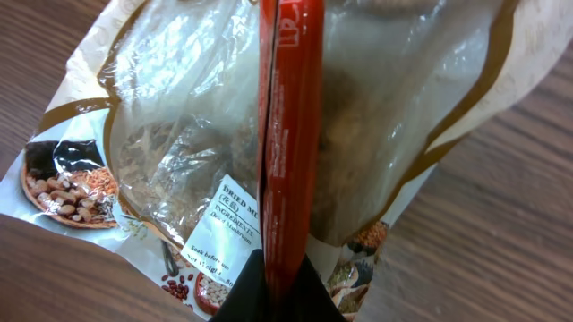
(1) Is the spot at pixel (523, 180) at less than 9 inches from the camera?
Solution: Yes.
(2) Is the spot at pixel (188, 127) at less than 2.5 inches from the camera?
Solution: No.
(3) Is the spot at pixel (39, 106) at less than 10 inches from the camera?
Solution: Yes.
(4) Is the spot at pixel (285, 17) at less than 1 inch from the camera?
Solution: No.
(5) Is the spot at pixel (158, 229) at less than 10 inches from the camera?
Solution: Yes.
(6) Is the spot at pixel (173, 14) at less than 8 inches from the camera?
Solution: Yes.
